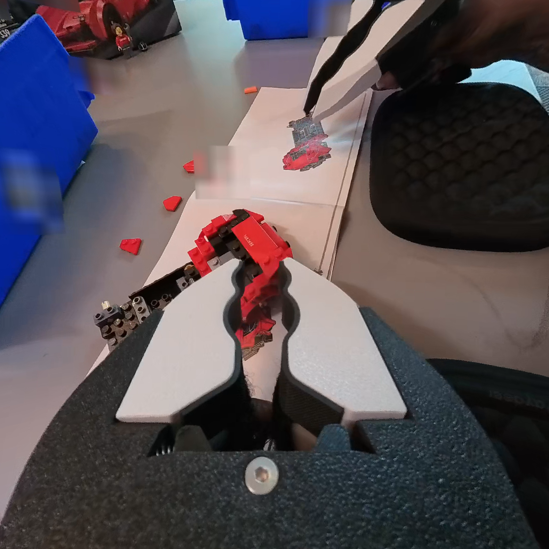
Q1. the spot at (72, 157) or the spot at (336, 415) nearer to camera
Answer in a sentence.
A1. Looking at the spot at (72, 157) and the spot at (336, 415), what sits nearer the lens is the spot at (336, 415).

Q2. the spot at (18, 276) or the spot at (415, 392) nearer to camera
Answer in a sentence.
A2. Looking at the spot at (18, 276) and the spot at (415, 392), what sits nearer the lens is the spot at (415, 392).

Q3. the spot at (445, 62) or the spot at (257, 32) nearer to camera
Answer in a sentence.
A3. Looking at the spot at (445, 62) and the spot at (257, 32), what sits nearer the lens is the spot at (445, 62).

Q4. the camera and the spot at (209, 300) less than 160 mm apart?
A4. yes

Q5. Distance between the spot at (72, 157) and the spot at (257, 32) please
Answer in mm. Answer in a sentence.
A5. The vector from the spot at (72, 157) to the spot at (257, 32) has a length of 326 mm.

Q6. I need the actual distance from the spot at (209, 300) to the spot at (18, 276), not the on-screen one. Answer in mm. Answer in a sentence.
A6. distance from the spot at (209, 300) to the spot at (18, 276) is roughly 226 mm

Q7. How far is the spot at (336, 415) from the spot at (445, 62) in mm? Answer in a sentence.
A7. A straight line from the spot at (336, 415) to the spot at (445, 62) would be 299 mm long.

